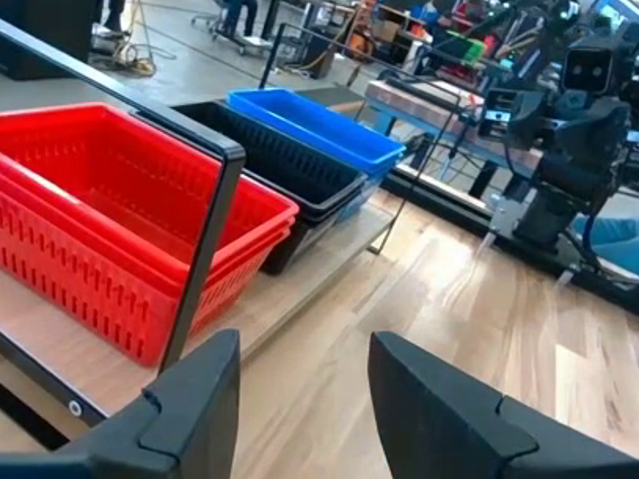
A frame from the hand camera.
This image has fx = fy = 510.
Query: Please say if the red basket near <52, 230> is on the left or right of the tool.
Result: left
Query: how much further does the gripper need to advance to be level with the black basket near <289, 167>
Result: 33.7 centimetres
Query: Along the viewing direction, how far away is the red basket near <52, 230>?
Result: 22.8 centimetres
